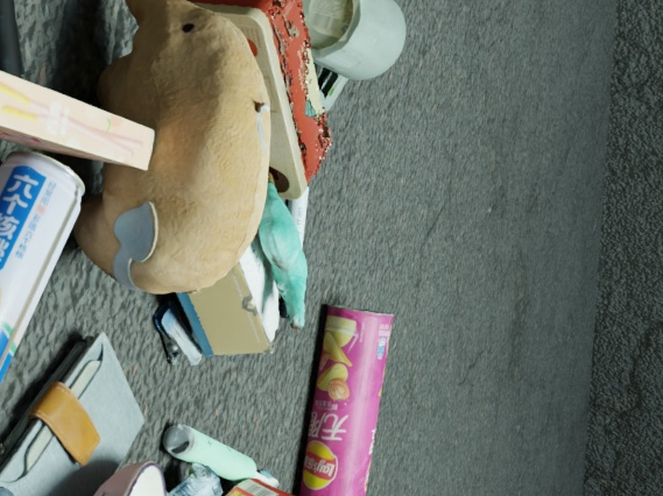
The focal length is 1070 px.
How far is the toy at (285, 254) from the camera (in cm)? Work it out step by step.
Opposite edges: (271, 180), (302, 327)
Physical size ≈ 11.3 cm
Apparent size = √((302 - 271)² + (327 - 180)²) = 150 px
Depth = focal length · physical size / apparent size = 1070 · 11.3 / 150 = 80.6 cm
